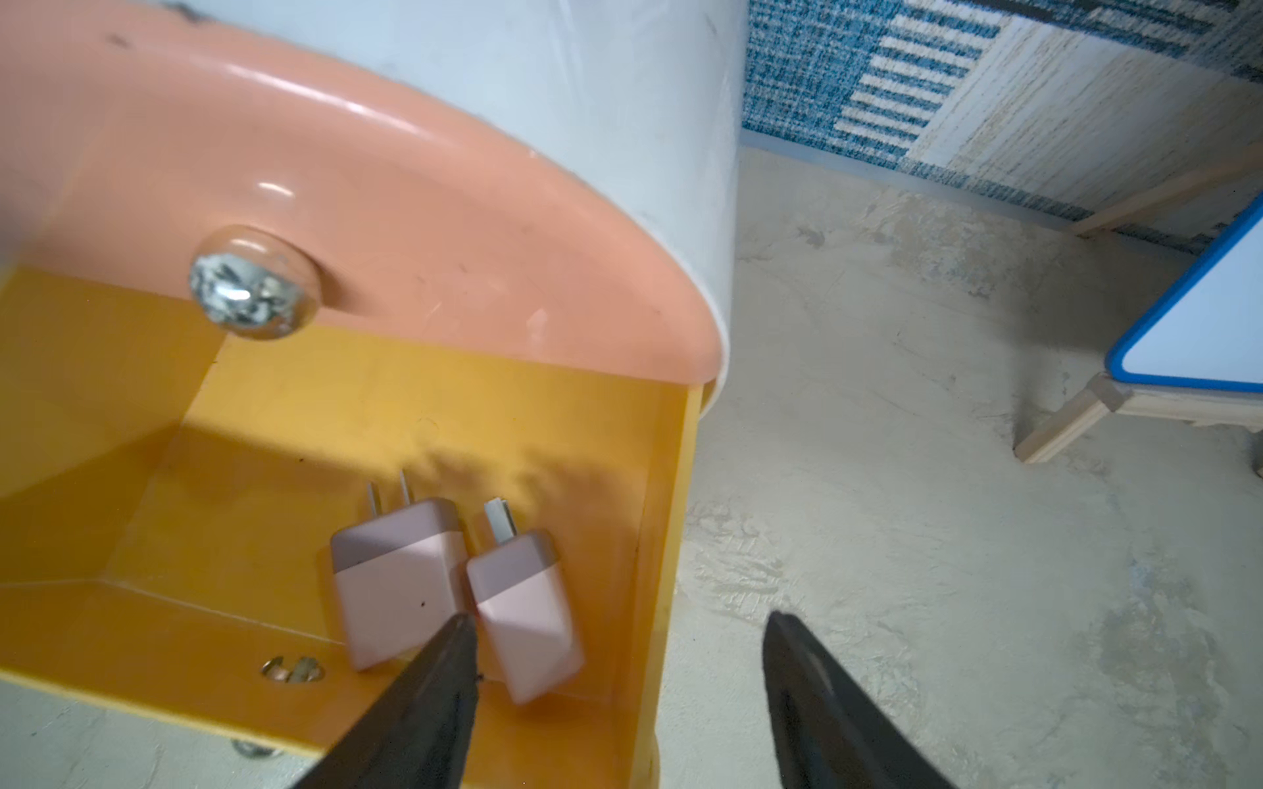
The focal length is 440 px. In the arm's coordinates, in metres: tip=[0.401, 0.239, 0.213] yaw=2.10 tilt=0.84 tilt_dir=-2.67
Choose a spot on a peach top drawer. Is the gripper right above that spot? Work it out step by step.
Peach top drawer: pixel (410, 225)
Spot straight below the gripper: (604, 599)
Error right in the image ≈ -0.044 m
Error up in the image ≈ 0.071 m
Image right, in the arm's axes = (cos(yaw), sin(yaw)) = (cos(2.10), sin(2.10)) = (-0.505, 0.863)
Image up, in the arm's axes = (-sin(yaw), cos(yaw)) = (-0.863, -0.505)
Move = error right × image right + error up × image up = -0.044 × (-0.505, 0.863) + 0.071 × (-0.863, -0.505) = (-0.039, -0.074) m
Target = tip + move = (0.401, 0.239) + (-0.039, -0.074) = (0.362, 0.165) m
Distance to move = √((-0.039)² + (-0.074)²) = 0.084 m
Lined up (within 0.02 m)? 0.084 ≥ 0.02, so no
